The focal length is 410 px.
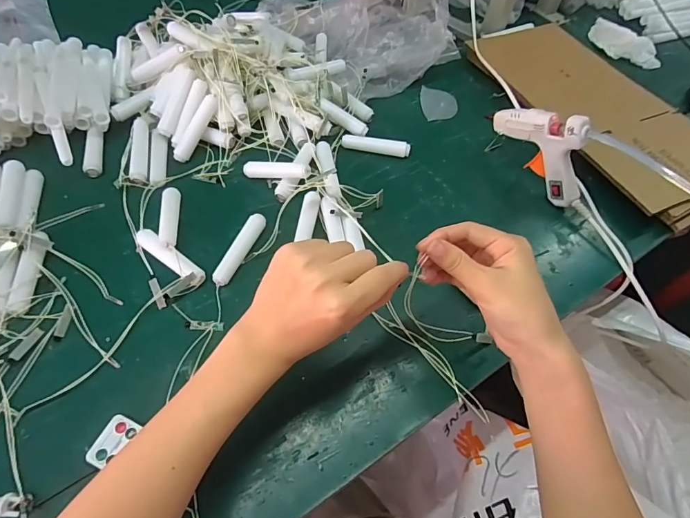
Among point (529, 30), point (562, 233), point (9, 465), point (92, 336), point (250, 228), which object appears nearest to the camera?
point (9, 465)

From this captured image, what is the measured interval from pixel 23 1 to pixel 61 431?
0.65m

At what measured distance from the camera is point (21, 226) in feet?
1.42

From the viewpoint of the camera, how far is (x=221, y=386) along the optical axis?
276mm

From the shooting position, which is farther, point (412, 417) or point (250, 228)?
point (250, 228)

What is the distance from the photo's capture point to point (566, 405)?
29.1 centimetres

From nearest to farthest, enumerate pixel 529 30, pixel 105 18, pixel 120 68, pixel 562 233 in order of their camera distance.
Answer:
pixel 562 233 < pixel 120 68 < pixel 105 18 < pixel 529 30

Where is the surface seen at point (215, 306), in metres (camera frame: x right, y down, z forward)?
(-0.129, 0.047, 0.415)

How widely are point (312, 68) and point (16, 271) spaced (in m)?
0.44

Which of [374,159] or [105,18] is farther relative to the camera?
[105,18]

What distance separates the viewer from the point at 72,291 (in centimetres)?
41.5

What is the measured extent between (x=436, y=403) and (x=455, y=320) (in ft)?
0.28

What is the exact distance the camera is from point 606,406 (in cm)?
60.2

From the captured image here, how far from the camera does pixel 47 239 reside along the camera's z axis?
437 millimetres

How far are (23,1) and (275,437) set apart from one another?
2.430 feet

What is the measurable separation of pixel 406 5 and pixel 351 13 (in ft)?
0.29

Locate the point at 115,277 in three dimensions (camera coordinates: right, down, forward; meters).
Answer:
(-0.238, 0.019, 0.428)

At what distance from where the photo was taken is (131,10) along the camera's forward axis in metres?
0.71

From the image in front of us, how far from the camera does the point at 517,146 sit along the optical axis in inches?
22.57

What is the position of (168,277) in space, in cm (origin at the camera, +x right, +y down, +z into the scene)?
(-18.2, 1.9, 42.7)

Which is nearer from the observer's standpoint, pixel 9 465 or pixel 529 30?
pixel 9 465

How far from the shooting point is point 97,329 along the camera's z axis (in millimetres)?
397

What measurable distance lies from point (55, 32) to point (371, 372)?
2.317ft
